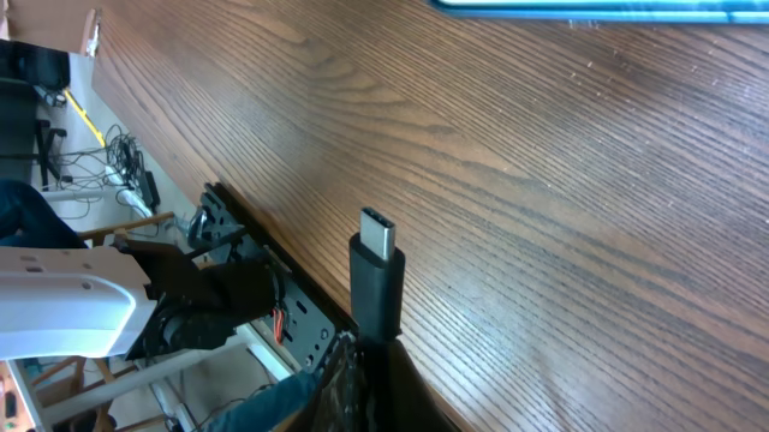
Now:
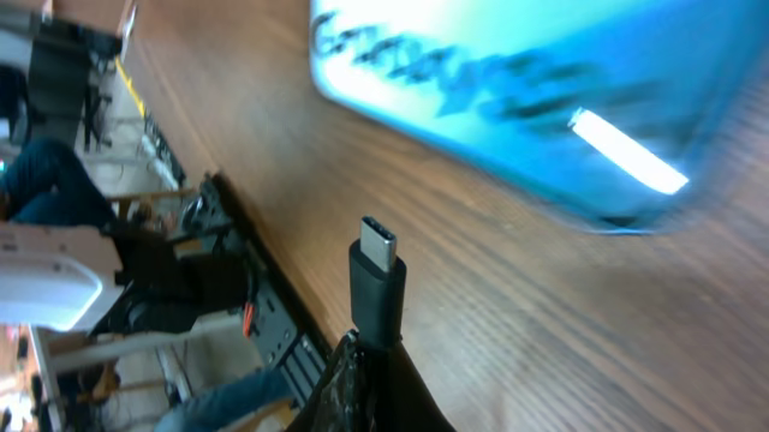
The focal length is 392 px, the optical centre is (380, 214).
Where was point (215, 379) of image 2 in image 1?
[219, 406]
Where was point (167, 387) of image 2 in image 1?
[168, 421]
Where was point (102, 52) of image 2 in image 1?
[49, 84]
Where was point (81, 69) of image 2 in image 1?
[28, 104]
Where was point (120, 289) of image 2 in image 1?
[153, 304]
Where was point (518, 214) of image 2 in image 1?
[559, 170]
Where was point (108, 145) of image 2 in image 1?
[69, 181]
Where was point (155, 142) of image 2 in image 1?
[121, 171]
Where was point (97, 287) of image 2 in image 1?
[131, 303]
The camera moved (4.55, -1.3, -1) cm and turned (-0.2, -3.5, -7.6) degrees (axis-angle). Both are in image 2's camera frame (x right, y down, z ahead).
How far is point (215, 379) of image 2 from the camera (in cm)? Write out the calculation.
In image 1: (219, 406)
Lens distortion: small
With the camera's turn undone = (219, 406) rotated by (0.2, 3.5, 7.6) degrees = (223, 379)
Parallax in x = 223 - 215 = 8 px, too small to triangulate
Estimated depth ≈ 248.4 cm
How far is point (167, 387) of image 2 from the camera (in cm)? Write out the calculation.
In image 1: (168, 421)
Lens distortion: small
With the camera's turn undone = (168, 421) rotated by (0.2, 3.5, 7.6) degrees = (174, 385)
Parallax in x = 174 - 167 = 7 px, too small to triangulate
Estimated depth ≈ 299.9 cm
